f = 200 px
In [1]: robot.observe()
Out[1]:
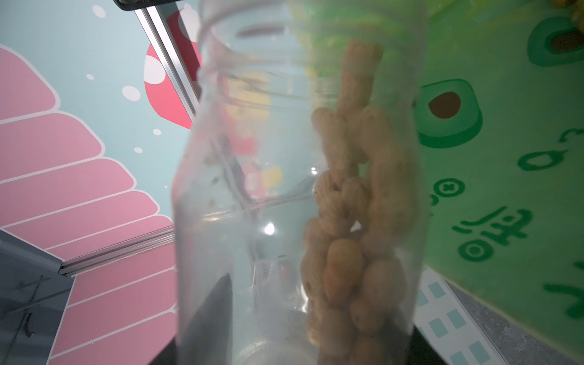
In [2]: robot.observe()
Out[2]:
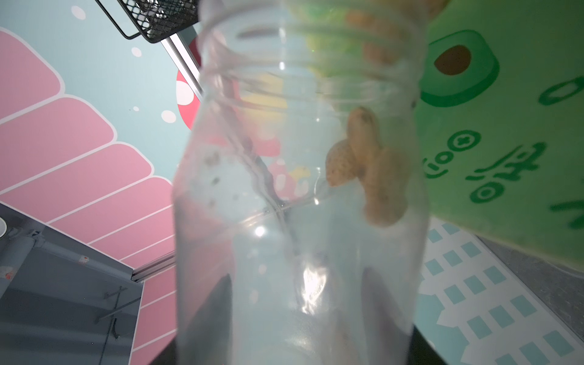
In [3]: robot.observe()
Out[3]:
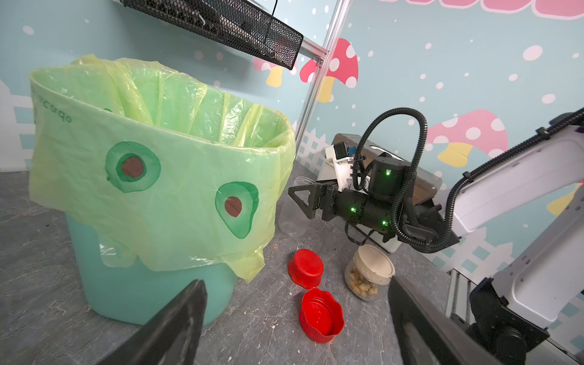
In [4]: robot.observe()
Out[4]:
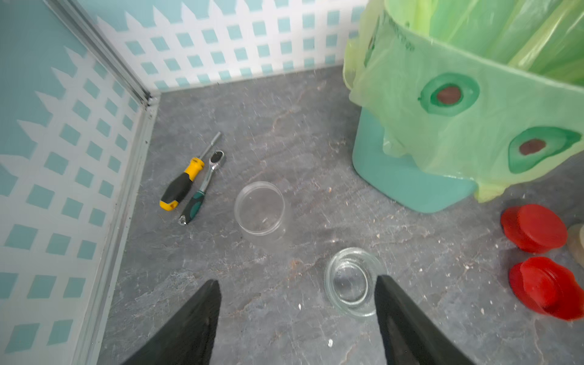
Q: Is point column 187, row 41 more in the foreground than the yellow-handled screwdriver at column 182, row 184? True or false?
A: false
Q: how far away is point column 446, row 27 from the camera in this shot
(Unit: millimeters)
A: 244 mm
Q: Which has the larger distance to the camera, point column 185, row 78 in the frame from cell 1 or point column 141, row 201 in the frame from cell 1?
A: point column 141, row 201 in the frame from cell 1
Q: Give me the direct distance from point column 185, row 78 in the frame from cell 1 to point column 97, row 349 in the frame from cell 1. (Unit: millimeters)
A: 644 mm
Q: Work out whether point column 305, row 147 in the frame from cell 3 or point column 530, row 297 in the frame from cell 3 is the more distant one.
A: point column 305, row 147 in the frame from cell 3
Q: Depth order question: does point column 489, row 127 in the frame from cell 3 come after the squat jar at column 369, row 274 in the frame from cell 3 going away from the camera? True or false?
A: true
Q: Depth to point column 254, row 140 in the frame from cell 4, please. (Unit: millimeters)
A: 452 mm
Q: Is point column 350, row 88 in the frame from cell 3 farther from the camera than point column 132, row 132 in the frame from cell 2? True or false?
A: true
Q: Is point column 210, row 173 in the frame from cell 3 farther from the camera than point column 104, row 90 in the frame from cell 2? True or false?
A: false
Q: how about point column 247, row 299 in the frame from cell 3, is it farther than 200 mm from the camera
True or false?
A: true
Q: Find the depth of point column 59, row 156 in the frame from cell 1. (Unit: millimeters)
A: 415 mm
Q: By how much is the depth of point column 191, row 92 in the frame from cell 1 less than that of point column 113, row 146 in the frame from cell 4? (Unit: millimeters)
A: 89 mm
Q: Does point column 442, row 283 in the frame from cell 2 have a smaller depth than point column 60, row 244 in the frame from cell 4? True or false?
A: false
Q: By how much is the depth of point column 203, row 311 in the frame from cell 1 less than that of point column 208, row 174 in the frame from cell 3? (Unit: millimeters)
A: 78 mm
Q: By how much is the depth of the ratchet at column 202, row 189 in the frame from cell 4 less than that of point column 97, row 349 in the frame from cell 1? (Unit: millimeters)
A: 102 mm
